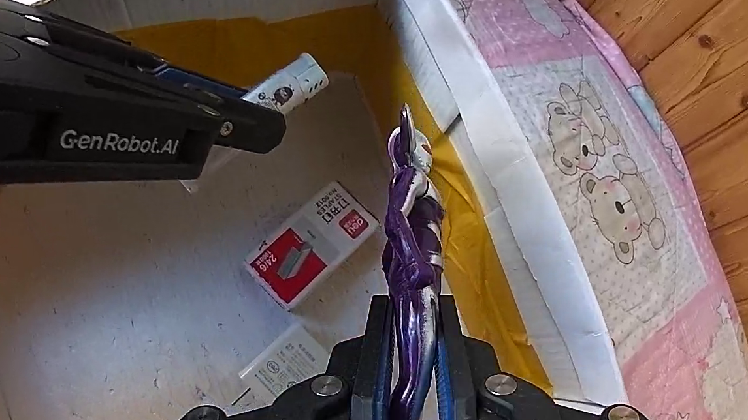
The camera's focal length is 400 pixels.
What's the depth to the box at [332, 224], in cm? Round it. The box at [332, 224] sits about 21 cm away.
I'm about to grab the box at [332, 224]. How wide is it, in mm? Something like 36 mm.
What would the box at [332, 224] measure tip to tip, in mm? It's about 69 mm long.
